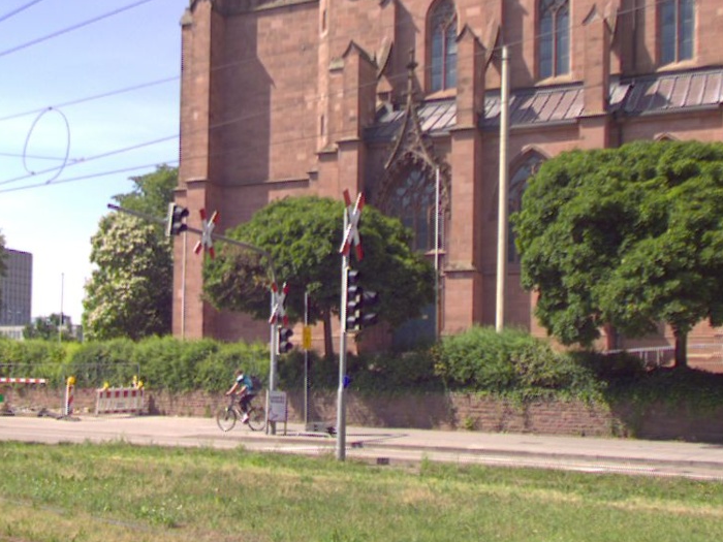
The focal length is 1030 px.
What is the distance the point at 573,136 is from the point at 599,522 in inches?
1277

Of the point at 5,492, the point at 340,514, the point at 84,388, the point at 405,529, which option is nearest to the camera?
the point at 405,529

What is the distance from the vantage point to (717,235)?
26925 millimetres

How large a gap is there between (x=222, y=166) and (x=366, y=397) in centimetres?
2424

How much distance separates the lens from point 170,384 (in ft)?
126

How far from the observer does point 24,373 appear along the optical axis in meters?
43.3

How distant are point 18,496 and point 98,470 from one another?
474cm

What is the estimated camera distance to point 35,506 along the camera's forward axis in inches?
469

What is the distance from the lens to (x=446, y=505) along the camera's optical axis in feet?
45.1

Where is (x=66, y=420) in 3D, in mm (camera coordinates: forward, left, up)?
(41459, 12294, -6036)

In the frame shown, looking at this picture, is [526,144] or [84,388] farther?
[526,144]

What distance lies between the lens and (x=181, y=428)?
37071mm

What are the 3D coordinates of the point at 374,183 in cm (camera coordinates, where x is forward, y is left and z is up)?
(4553, -42, 367)

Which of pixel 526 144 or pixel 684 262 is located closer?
pixel 684 262

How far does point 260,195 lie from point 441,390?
78.2 ft

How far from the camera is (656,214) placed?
27669 mm

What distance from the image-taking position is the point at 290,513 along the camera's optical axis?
12.5 metres

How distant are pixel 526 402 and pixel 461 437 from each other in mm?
2308

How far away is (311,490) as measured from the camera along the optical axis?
50.7 feet

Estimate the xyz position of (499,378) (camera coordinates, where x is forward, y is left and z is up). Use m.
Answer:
(31.43, -4.02, -3.13)

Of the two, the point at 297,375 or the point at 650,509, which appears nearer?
the point at 650,509

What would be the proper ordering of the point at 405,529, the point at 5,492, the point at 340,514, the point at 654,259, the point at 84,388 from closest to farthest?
the point at 405,529 < the point at 340,514 < the point at 5,492 < the point at 654,259 < the point at 84,388

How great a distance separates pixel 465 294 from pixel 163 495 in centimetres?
2940
